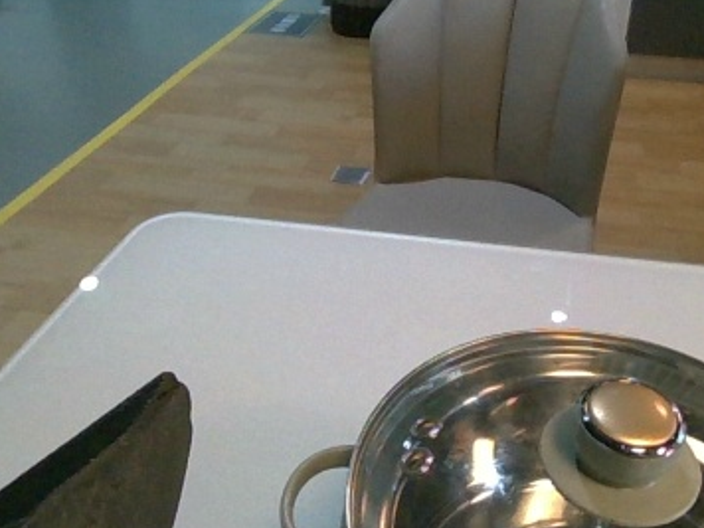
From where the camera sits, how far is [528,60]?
145.0 cm

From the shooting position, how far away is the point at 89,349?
0.700 m

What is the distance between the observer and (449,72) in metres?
1.511

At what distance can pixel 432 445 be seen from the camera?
0.407 metres

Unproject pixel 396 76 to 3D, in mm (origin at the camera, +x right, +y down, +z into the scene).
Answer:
(85, -354, 1482)

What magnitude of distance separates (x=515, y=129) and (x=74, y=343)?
1036 mm

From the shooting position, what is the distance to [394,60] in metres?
1.469

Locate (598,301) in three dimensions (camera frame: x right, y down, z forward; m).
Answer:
(0.233, 0.036, 0.730)

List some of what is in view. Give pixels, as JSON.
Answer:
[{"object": "pot", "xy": [327, 499]}]

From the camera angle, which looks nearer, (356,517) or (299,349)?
(356,517)

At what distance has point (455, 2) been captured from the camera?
1.459 m

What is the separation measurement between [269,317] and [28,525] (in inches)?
25.85

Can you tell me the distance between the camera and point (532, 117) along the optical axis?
1.479 meters

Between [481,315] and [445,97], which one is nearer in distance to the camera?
[481,315]

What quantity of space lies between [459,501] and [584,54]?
3.672 ft

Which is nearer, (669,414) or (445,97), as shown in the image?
(669,414)

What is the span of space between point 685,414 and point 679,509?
11.9 centimetres

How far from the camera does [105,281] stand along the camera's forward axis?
78.3 centimetres
